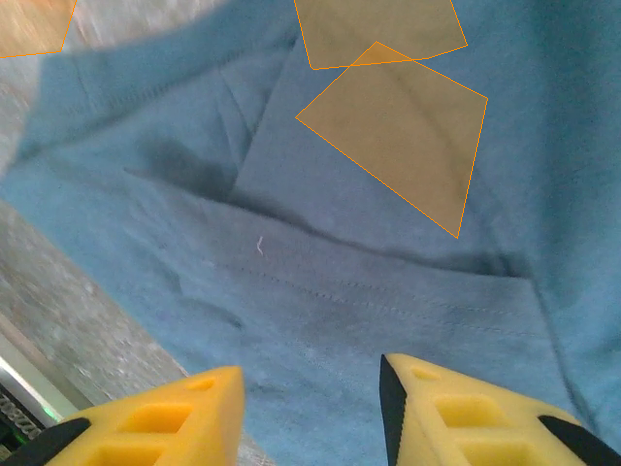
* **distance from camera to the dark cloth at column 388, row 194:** 0.140 meters
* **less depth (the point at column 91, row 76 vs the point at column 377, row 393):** the point at column 91, row 76
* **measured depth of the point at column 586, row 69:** 0.123 meters
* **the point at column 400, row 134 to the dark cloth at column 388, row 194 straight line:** 0.022 meters
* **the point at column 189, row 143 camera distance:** 0.143 meters
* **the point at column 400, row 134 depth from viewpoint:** 0.135 meters
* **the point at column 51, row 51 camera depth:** 0.140 meters
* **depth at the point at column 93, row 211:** 0.139 meters
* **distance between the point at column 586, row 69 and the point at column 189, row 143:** 0.138 meters
